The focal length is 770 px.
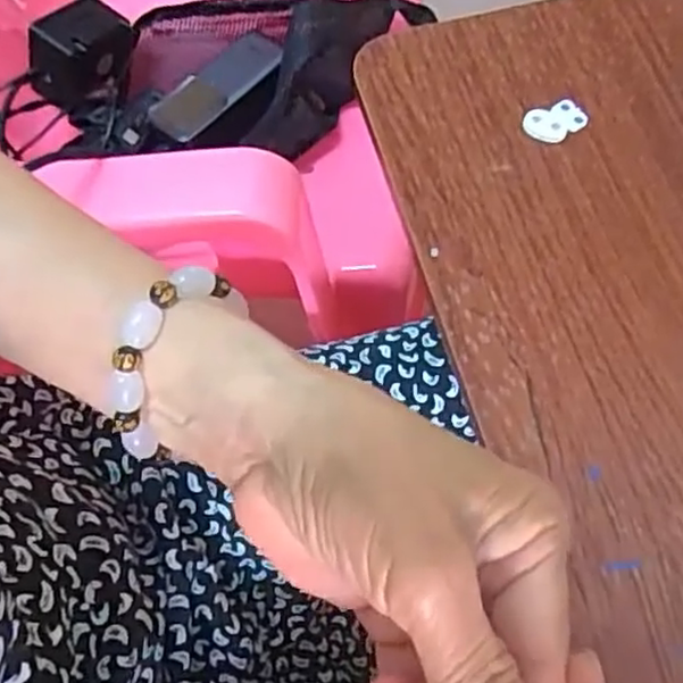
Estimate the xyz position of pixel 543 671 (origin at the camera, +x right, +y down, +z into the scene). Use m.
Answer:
(0.052, 0.085, 0.194)

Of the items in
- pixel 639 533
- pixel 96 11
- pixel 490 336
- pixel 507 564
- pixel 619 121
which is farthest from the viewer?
pixel 96 11

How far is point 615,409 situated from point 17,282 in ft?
0.81

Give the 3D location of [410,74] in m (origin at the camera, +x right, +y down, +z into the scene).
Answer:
(0.038, -0.142, 0.414)

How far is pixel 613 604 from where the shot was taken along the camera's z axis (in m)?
0.30

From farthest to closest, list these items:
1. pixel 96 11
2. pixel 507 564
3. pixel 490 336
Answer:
1. pixel 96 11
2. pixel 490 336
3. pixel 507 564

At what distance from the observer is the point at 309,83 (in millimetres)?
683

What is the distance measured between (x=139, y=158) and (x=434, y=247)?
19.1 centimetres

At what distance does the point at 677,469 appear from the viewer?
32.7 cm

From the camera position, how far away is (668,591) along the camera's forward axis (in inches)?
12.03

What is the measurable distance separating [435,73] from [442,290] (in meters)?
0.13

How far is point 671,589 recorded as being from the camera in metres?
0.31

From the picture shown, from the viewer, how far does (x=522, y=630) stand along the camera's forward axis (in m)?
0.20

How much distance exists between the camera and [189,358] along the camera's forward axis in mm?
221

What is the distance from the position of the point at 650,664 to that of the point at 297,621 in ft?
0.86

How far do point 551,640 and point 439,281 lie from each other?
205 mm

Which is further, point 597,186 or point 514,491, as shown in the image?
point 597,186

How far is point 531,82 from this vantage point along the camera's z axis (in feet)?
1.36

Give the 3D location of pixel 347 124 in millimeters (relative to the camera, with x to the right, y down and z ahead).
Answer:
(6, -193, 692)

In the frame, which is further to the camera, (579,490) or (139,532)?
(139,532)

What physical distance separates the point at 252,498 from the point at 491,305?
0.19m

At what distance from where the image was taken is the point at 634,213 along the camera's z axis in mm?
378
